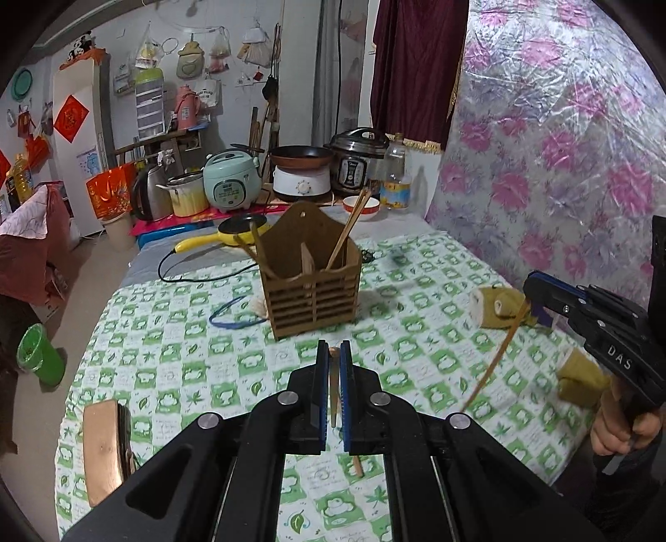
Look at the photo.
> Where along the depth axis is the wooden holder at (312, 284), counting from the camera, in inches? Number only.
14.0
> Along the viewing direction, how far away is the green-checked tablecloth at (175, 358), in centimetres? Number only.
34.1
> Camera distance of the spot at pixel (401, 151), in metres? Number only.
0.784
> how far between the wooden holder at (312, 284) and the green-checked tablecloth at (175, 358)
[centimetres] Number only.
25.5
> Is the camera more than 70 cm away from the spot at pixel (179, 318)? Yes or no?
no
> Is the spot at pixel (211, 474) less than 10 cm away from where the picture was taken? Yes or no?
yes
